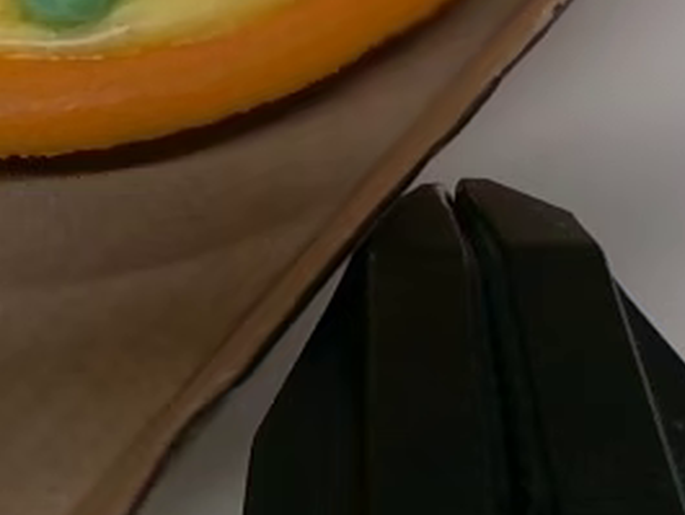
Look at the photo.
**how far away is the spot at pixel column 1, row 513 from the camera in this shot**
4.4 inches.

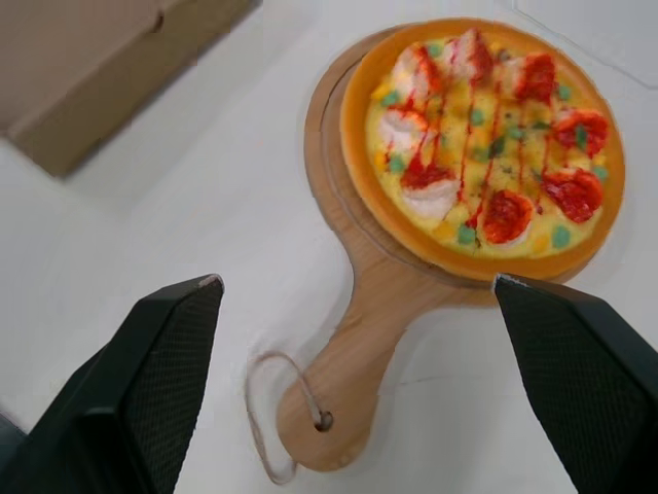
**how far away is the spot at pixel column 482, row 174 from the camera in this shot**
8.4 inches.

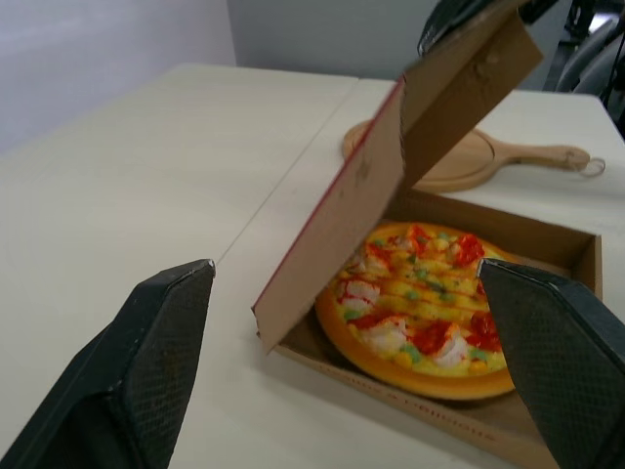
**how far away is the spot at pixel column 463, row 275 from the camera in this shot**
11.8 inches.

